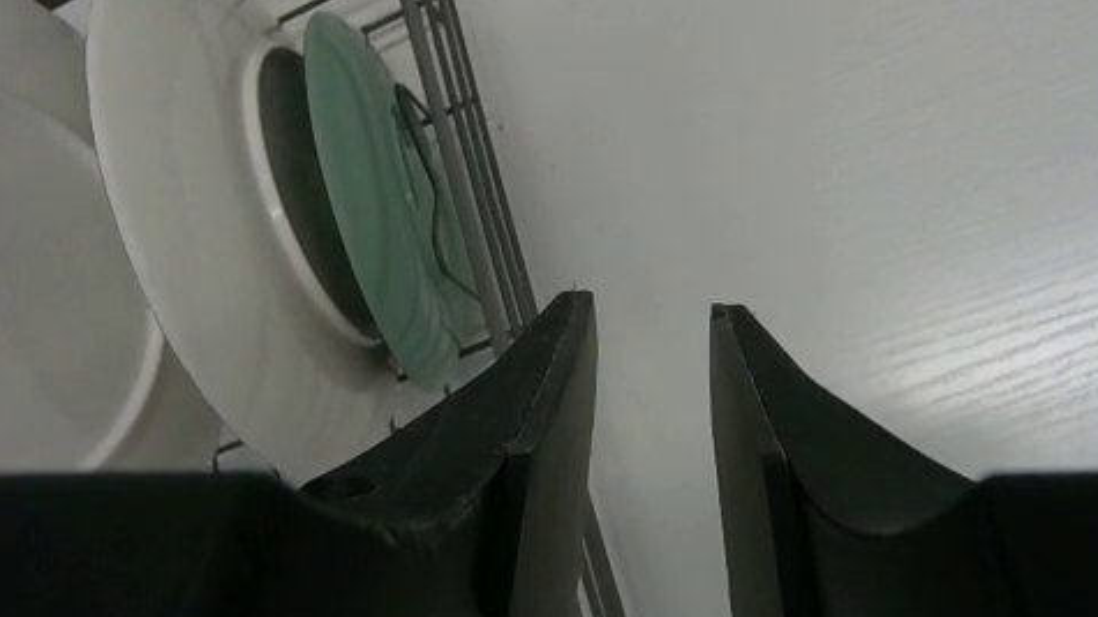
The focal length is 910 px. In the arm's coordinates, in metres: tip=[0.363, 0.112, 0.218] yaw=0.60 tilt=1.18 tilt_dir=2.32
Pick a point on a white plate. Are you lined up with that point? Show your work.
White plate: pixel (40, 368)
Spot straight below the gripper: (848, 409)
Offset right in the image ~ -0.196 m
Offset up in the image ~ 0.004 m
Image right, in the arm's axes = (cos(yaw), sin(yaw)) = (cos(0.60), sin(0.60)) = (0.825, 0.565)
Image up, in the arm's axes = (-sin(yaw), cos(yaw)) = (-0.565, 0.825)
Move = offset right * image right + offset up * image up = -0.196 * (0.825, 0.565) + 0.004 * (-0.565, 0.825) = (-0.164, -0.107) m
Goal = tip + move = (0.363, 0.112) + (-0.164, -0.107) = (0.199, 0.005) m
Length of the move = sqrt((-0.164)**2 + (-0.107)**2) = 0.196 m
Lined up (within 0.02 m)? 0.196 >= 0.02, so no
